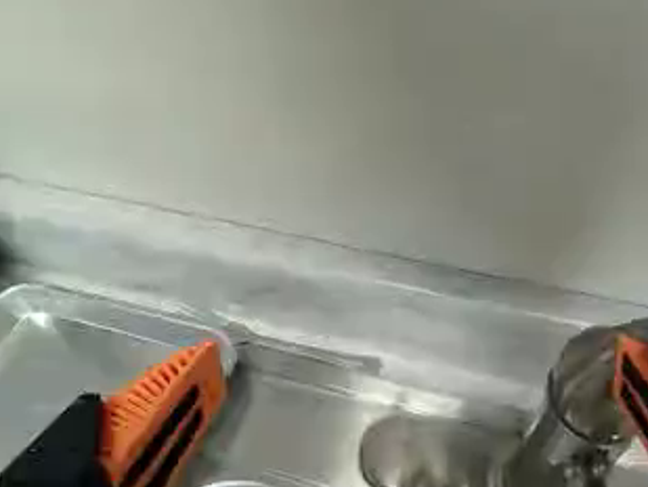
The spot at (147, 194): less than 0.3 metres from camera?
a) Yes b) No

b)

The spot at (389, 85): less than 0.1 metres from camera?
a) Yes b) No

b)

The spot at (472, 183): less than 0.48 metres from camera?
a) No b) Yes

b)

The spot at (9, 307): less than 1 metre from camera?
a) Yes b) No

a)

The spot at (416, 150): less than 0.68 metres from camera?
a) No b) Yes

b)

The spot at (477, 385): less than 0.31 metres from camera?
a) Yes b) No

b)

